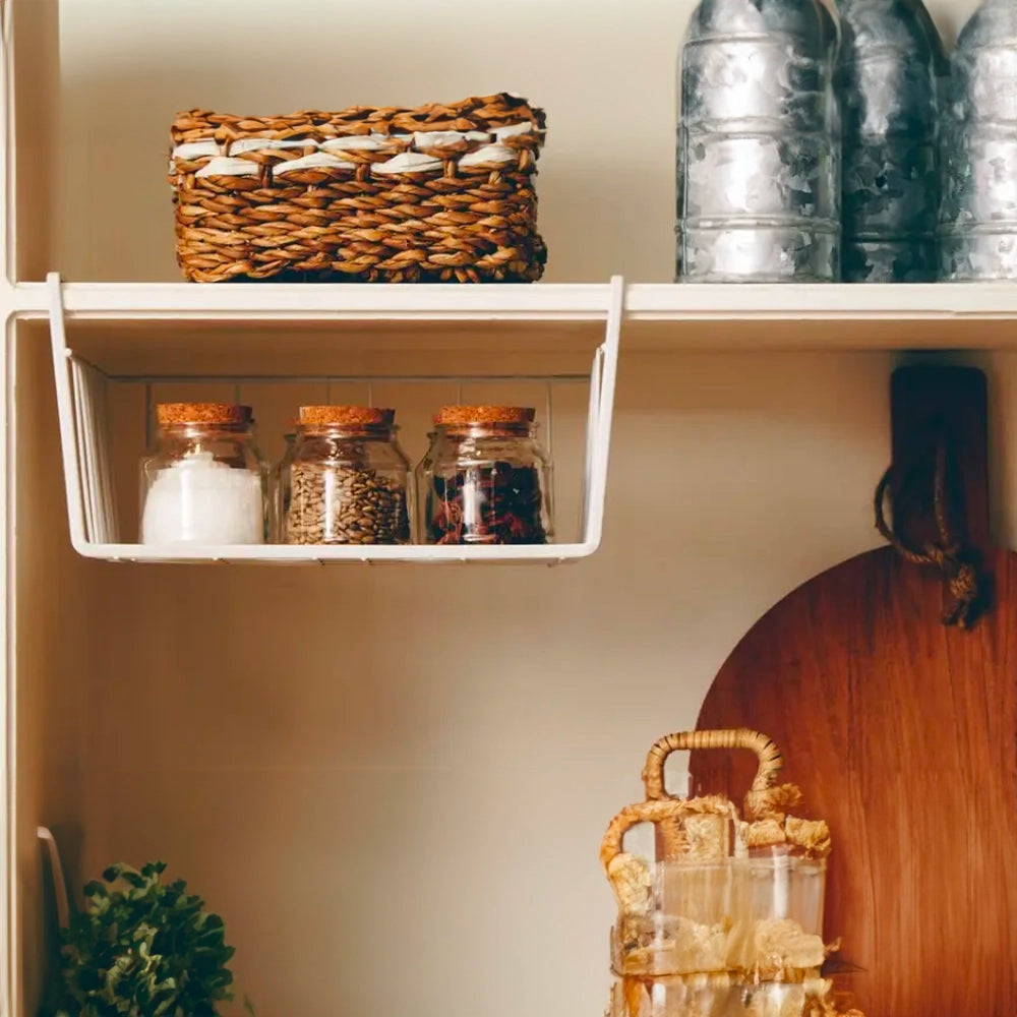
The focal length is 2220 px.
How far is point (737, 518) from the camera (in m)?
1.76
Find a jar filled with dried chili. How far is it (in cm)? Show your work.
Location: (485, 479)
Opposite edges: (484, 543), (485, 406)
Apparent span = sqrt((485 - 484)^2 + (543 - 406)^2) = 137 px
Real span: about 9.3 cm
Depth = focal length * real span / apparent span = 2220 * 9.3 / 137 = 150.7 cm
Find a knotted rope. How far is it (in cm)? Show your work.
Location: (938, 550)
Opposite edges: (891, 467), (972, 623)
Apparent span = sqrt((972 - 891)^2 + (623 - 467)^2) = 176 px
Real span: about 13.6 cm
Depth = focal length * real span / apparent span = 2220 * 13.6 / 176 = 171.5 cm
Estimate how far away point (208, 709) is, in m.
1.76
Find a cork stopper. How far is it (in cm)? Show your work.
Location: (485, 415)
Opposite edges: (434, 418), (535, 414)
Apparent span = sqrt((535 - 434)^2 + (418 - 414)^2) = 101 px
Real span: about 6.8 cm
Depth = focal length * real span / apparent span = 2220 * 6.8 / 101 = 149.5 cm
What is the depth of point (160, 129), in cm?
176.8
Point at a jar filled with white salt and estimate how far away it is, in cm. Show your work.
Location: (204, 477)
Opposite edges: (202, 543), (205, 403)
Apparent span = sqrt((205 - 202)^2 + (543 - 403)^2) = 140 px
Real span: about 9.5 cm
Depth = focal length * real span / apparent span = 2220 * 9.5 / 140 = 150.6 cm
